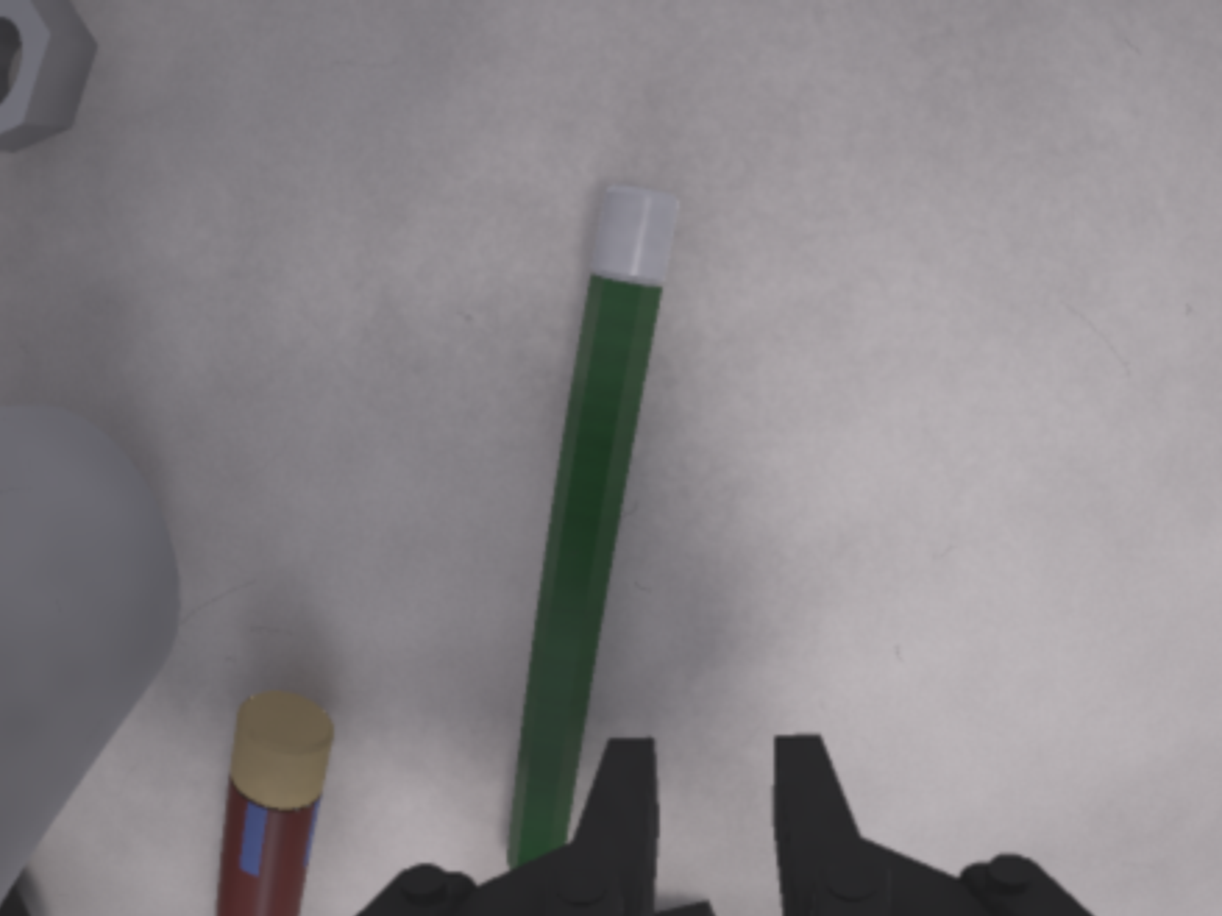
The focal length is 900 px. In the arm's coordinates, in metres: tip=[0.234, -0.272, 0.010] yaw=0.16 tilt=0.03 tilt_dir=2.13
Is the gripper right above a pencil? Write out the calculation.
Pencil: at (588, 510)
Where the gripper would land: (716, 656)
Gap right in the image ~ -0.018 m
Gap up in the image ~ 0.027 m
Image right, in the arm's axes = (cos(yaw), sin(yaw)) = (cos(0.16), sin(0.16)) = (0.987, 0.159)
Image up, in the arm's axes = (-sin(yaw), cos(yaw)) = (-0.159, 0.987)
Move = gap right * image right + gap up * image up = -0.018 * (0.987, 0.159) + 0.027 * (-0.159, 0.987) = (-0.022, 0.024) m
New position = tip + move = (0.234, -0.272) + (-0.022, 0.024) = (0.212, -0.248) m
Length of the move = sqrt((-0.022)**2 + 0.024**2) = 0.033 m
Lined up (within 0.02 m)? 0.033 >= 0.02, so no
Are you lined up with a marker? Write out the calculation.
Marker: at (268, 842)
Where the gripper would land: (716, 656)
Gap right in the image ~ -0.078 m
Gap up in the image ~ -0.029 m
Image right, in the arm's axes = (cos(yaw), sin(yaw)) = (cos(0.16), sin(0.16)) = (0.987, 0.159)
Image up, in the arm's axes = (-sin(yaw), cos(yaw)) = (-0.159, 0.987)
Move = gap right * image right + gap up * image up = -0.078 * (0.987, 0.159) + (-0.029) * (-0.159, 0.987) = (-0.072, -0.041) m
New position = tip + move = (0.234, -0.272) + (-0.072, -0.041) = (0.162, -0.313) m
Length of the move = sqrt((-0.072)**2 + (-0.041)**2) = 0.083 m
Lined up (within 0.02 m)? 0.083 >= 0.02, so no
